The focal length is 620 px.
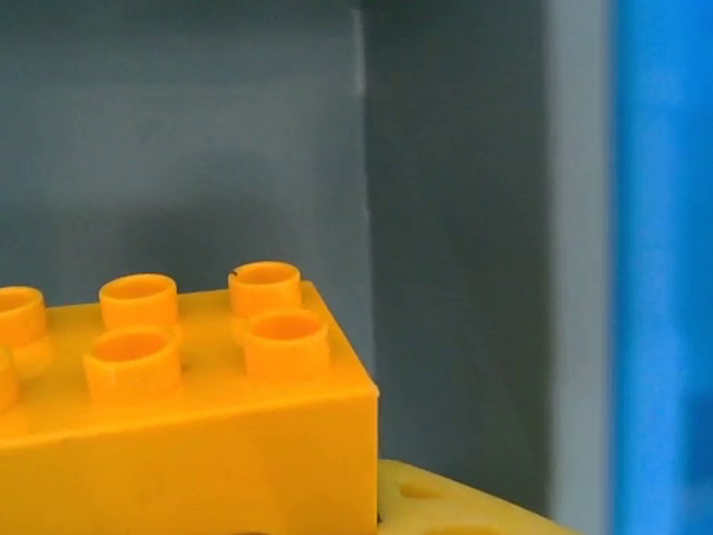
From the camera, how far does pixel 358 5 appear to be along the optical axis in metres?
0.193

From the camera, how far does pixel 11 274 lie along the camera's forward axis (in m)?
0.182

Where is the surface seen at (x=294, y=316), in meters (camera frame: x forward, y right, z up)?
(0.075, -0.008, -0.006)

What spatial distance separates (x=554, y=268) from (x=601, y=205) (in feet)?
0.038

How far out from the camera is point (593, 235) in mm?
95

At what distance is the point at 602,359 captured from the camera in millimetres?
97

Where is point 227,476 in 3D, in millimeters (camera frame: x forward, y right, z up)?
(64, -13, -22)

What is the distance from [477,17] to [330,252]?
0.329ft

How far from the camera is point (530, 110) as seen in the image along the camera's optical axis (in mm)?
101

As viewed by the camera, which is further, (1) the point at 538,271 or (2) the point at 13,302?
(1) the point at 538,271

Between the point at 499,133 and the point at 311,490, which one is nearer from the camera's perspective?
the point at 311,490

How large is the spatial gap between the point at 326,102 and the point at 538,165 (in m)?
0.110

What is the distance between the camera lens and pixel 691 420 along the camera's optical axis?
23.7 cm

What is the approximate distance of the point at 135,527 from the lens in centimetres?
6.2

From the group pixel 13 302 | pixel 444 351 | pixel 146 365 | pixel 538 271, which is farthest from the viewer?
pixel 444 351

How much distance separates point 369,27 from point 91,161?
94 millimetres

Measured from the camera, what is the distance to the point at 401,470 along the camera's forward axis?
0.084 m

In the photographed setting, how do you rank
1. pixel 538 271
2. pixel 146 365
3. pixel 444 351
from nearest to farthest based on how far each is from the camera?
pixel 146 365
pixel 538 271
pixel 444 351

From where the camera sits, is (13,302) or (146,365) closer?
(146,365)

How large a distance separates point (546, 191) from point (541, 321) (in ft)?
0.071

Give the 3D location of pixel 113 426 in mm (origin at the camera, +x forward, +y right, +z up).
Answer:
(60, -24, -16)

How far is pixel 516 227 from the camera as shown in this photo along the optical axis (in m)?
0.109

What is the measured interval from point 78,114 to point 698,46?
0.209 m
